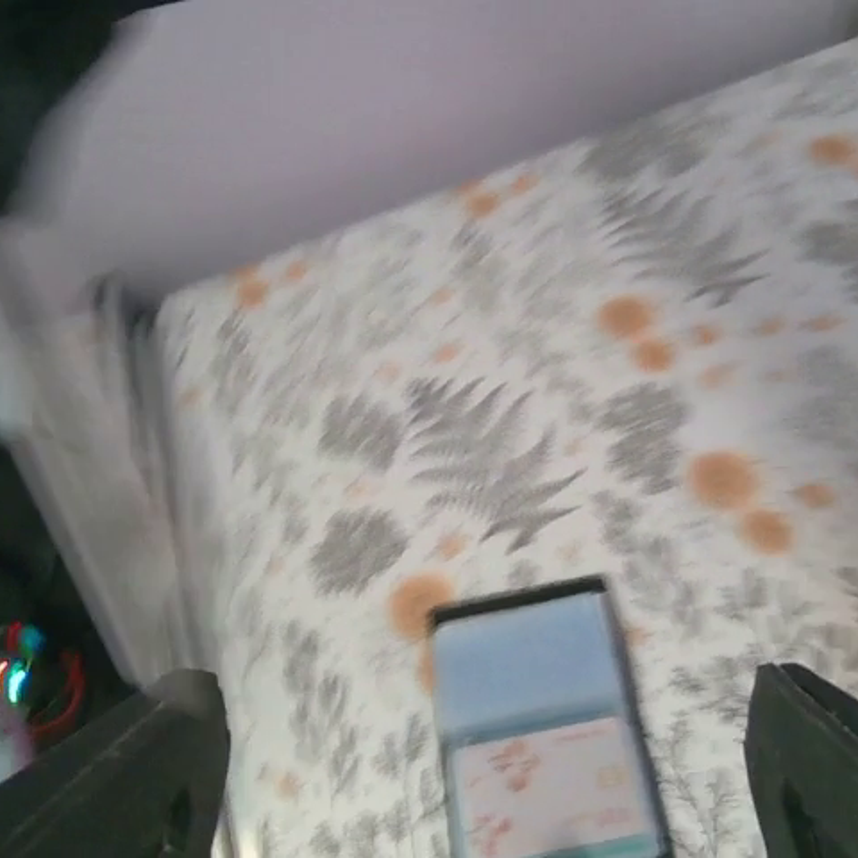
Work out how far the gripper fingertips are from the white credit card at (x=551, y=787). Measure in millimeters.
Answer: ~313 mm
